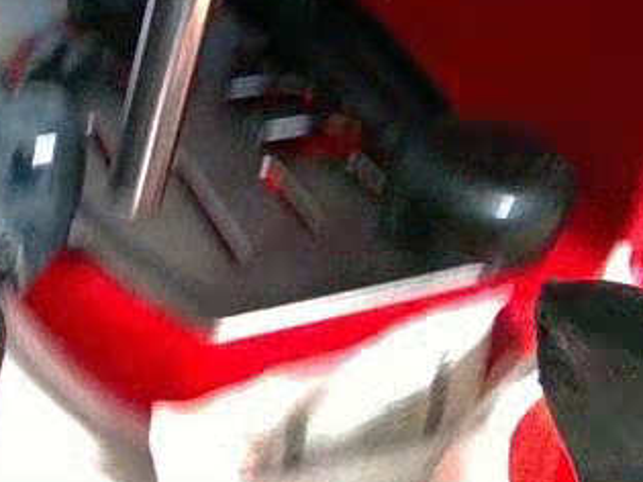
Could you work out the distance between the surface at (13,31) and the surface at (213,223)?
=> ~5.5 inches
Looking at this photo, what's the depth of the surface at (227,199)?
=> ~8.7 inches
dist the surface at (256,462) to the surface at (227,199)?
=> ~3.1 inches
